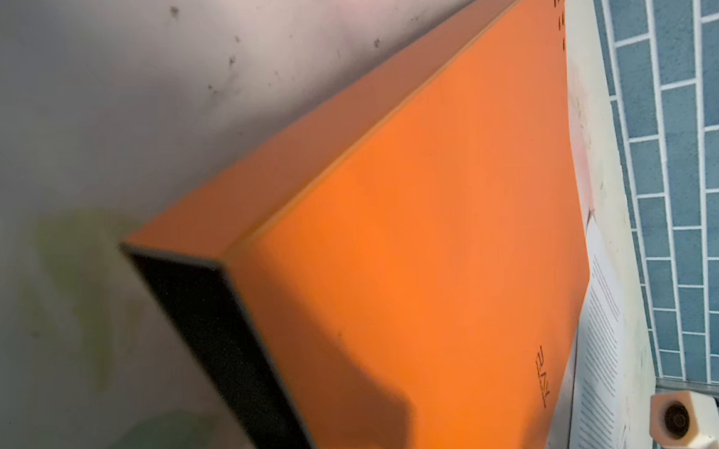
* **the spot at pixel (156,66) depth estimate:** 9.1 cm
* **the spot at pixel (588,56) z-depth:** 40.2 cm
* **nearer item, the spot at pixel (435,386) vs the spot at pixel (625,338):** The spot at pixel (435,386)
* **the spot at pixel (385,434) depth from viewpoint:** 8.9 cm
* **distance from camera to the spot at pixel (10,13):** 7.6 cm
* **distance from camera to the spot at pixel (32,119):** 7.6 cm
* **point-to-point distance the spot at pixel (385,434)–the spot at pixel (435,386):** 2.5 cm
